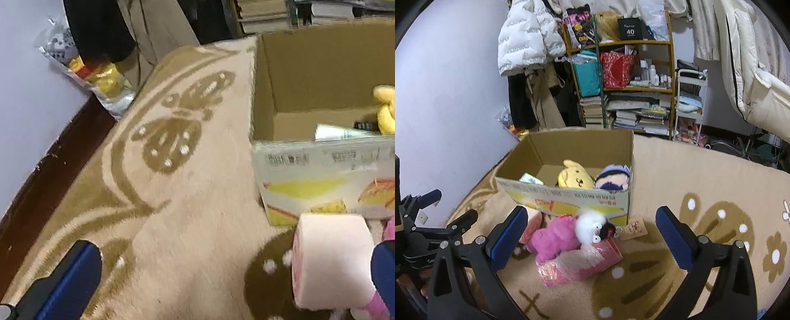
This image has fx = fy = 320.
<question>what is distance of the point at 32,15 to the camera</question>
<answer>96.2cm</answer>
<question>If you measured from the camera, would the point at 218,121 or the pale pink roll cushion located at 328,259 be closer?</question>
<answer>the pale pink roll cushion located at 328,259</answer>
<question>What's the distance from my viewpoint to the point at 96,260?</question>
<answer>10.5cm</answer>
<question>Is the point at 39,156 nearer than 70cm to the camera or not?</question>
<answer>no</answer>
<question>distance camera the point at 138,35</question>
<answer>105.4cm</answer>
